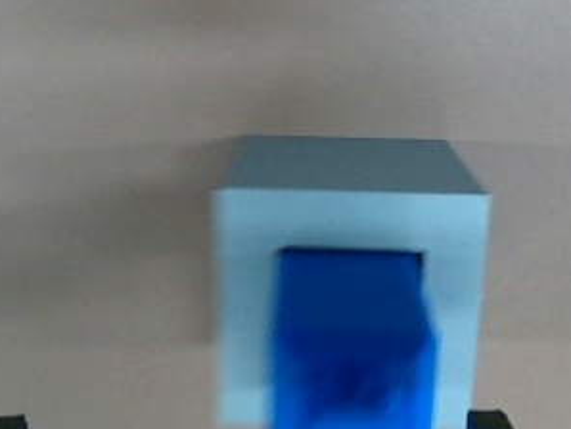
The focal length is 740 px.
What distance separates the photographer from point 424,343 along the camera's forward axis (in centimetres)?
20.7

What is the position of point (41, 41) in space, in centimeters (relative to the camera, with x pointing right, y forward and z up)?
(-10.4, 31.2, 7.4)

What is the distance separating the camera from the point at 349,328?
212 mm

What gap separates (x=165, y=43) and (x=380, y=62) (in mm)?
91

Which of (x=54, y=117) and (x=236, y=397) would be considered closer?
(x=236, y=397)

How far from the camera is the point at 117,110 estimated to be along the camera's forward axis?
1.051ft

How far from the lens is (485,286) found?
0.34 m

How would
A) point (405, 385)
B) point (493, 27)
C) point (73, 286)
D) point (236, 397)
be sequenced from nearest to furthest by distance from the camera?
point (405, 385), point (236, 397), point (493, 27), point (73, 286)

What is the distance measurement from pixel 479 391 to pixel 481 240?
13.3 centimetres

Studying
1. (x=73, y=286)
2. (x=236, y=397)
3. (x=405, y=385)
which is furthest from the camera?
(x=73, y=286)

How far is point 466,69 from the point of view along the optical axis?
1.014ft

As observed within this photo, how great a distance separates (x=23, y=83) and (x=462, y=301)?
0.20 meters

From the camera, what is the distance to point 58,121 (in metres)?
0.32

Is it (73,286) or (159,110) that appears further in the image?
(73,286)

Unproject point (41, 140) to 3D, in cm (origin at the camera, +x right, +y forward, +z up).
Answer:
(-10.8, 32.6, 3.3)

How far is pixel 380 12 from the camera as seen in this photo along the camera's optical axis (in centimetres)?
30.3

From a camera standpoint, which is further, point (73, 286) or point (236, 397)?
point (73, 286)

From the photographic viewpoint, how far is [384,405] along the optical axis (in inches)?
8.25

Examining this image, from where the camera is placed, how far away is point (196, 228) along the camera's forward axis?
337mm

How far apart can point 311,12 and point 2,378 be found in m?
0.23

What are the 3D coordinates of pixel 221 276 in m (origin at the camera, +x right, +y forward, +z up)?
(-0.022, 0.261, -0.021)

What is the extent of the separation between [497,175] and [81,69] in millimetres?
187

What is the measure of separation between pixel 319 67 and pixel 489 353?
0.16m
